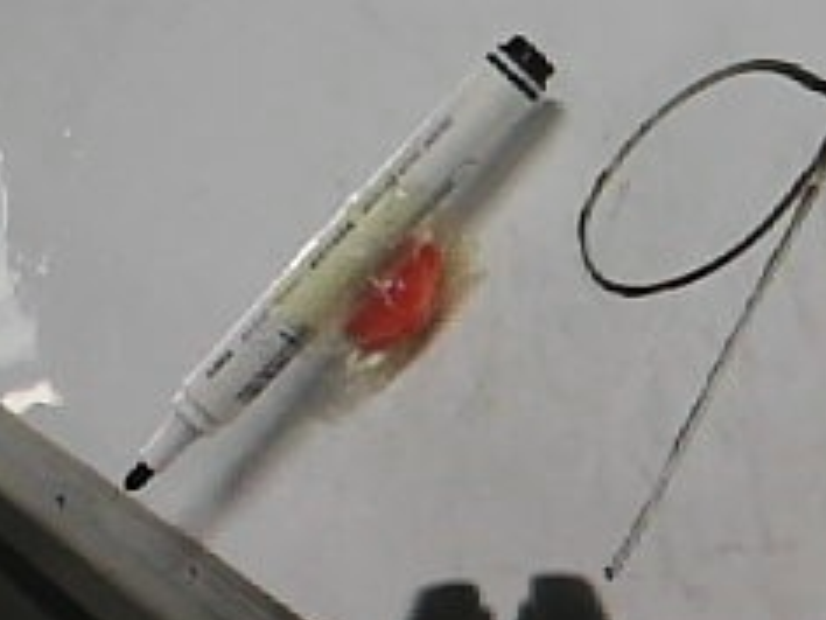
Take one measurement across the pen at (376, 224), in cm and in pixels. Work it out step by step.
True size ≈ 14.4 cm
Edge pixels: (126, 487), (540, 54)
Size in pixels = √((540 − 126)² + (487 − 54)²) = 599 px
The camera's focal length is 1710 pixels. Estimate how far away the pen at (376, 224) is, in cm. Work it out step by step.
Distance from the camera = focal length × true size ÷ size in pixels = 1710 × 14.4 ÷ 599 = 41.1 cm
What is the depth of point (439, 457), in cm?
37.6
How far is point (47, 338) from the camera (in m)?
0.504
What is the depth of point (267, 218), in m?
0.460
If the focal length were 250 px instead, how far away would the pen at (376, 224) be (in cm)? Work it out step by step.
Distance from the camera = focal length × true size ÷ size in pixels = 250 × 14.4 ÷ 599 = 6.0 cm
